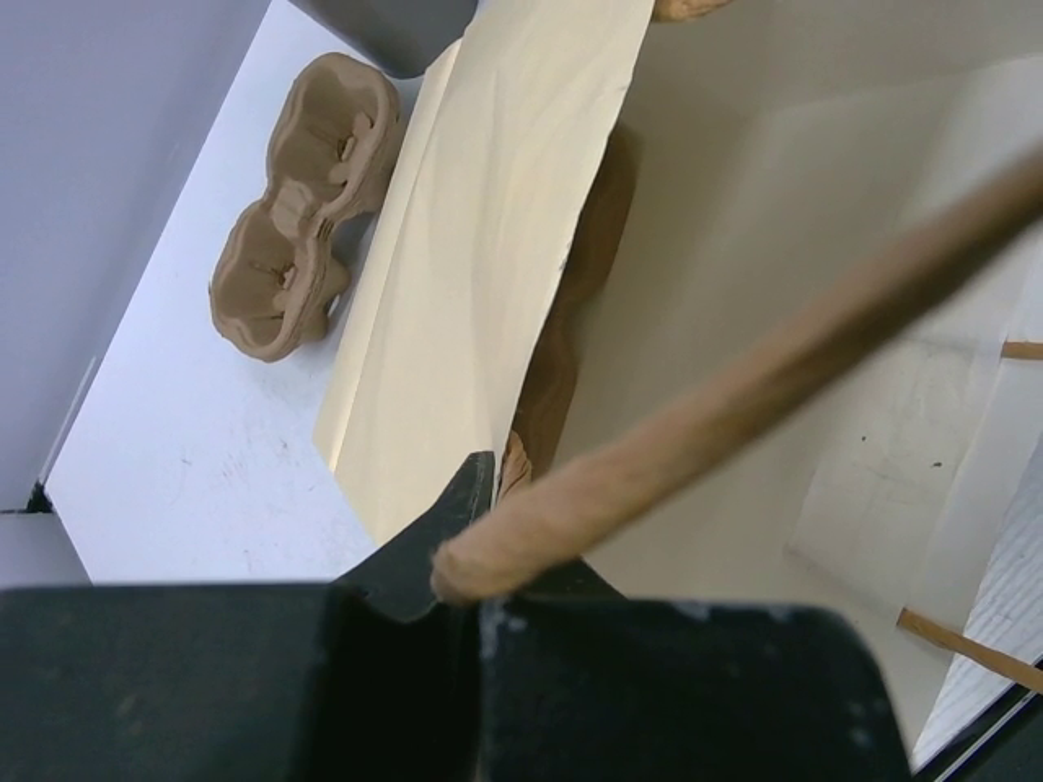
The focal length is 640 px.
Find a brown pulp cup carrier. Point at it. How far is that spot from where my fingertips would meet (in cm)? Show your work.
Where the fingertips would meet: at (496, 472), depth ≈ 14.9 cm
Brown pulp cup carrier: at (334, 142), depth ≈ 47.1 cm
Ahead = object depth − fingertip depth = 47.1 − 14.9 = 32.2 cm
Right of the fingertips ≈ -13.0 cm
Down from the fingertips ≈ -20.6 cm
Straight-line distance = √(ahead² + right² + down²) = √(32.2² + (-13.0)² + (-20.6)²) = 40.4 cm
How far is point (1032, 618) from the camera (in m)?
0.257
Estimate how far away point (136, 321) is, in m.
0.638
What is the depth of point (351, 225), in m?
0.471
